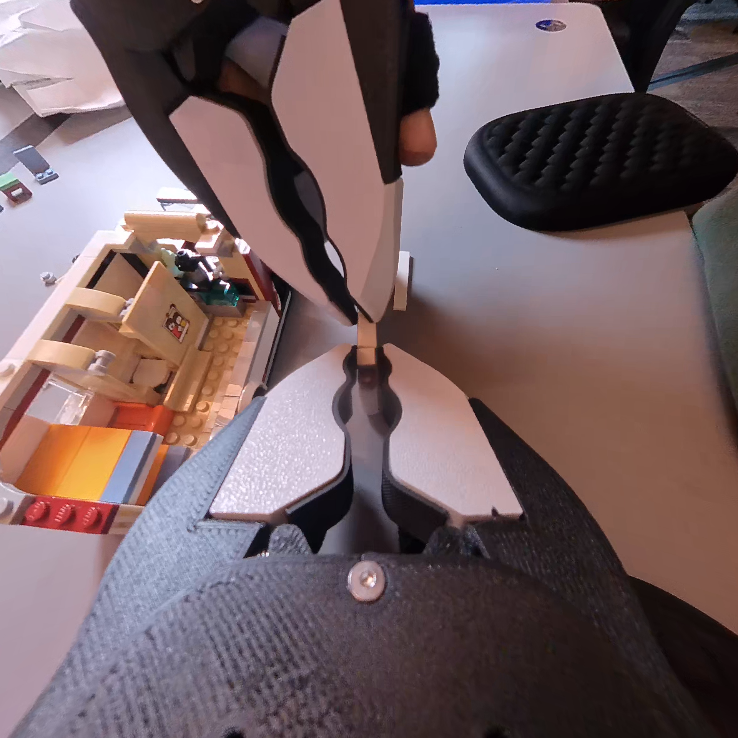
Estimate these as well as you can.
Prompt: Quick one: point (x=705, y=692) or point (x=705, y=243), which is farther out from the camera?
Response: The more distant is point (x=705, y=243).

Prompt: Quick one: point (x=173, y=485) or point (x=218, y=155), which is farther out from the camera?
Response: The more distant is point (x=218, y=155).

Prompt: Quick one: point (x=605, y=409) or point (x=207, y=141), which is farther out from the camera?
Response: The more distant is point (x=605, y=409).

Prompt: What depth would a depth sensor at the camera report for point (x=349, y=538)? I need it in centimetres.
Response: Depth: 13.7 centimetres.

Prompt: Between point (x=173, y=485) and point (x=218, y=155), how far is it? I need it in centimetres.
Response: They're about 10.3 centimetres apart.

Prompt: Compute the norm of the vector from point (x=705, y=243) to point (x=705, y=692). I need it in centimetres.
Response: I get 22.3 centimetres.

